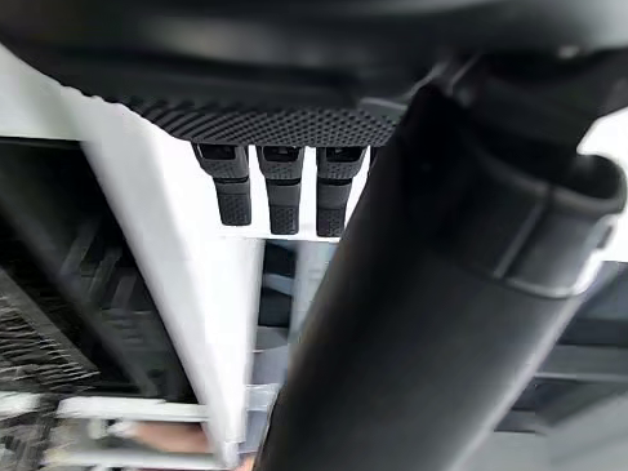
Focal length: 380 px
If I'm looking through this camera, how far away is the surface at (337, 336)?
5.4 cm.

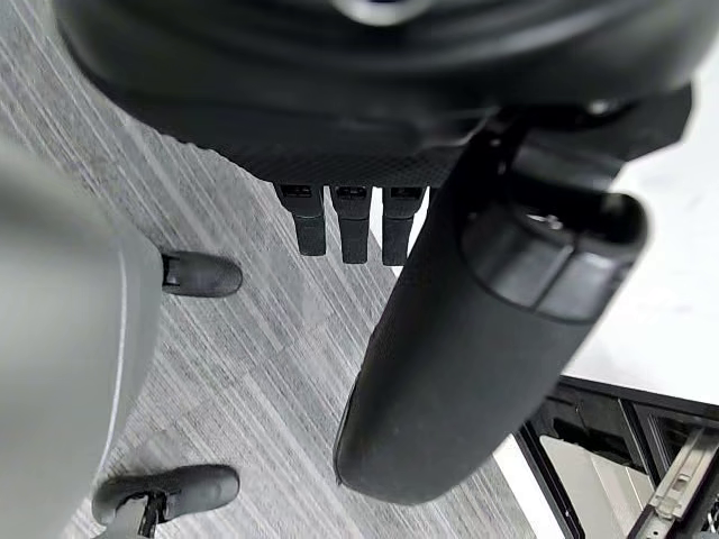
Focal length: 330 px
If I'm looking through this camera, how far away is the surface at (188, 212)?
51.7 cm.

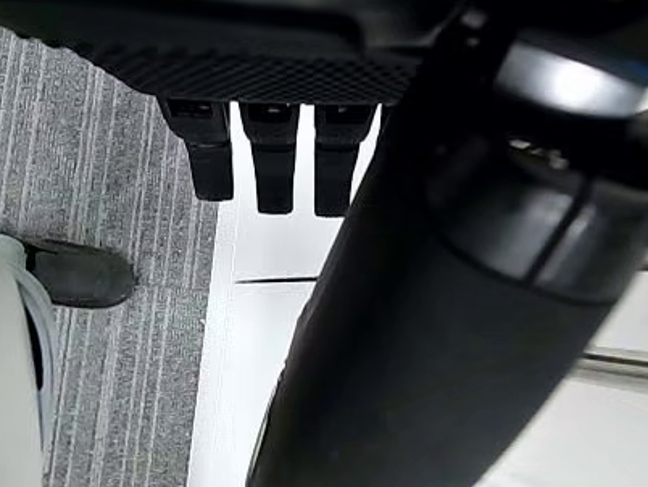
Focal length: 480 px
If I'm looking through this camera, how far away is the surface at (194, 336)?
57.6 cm.

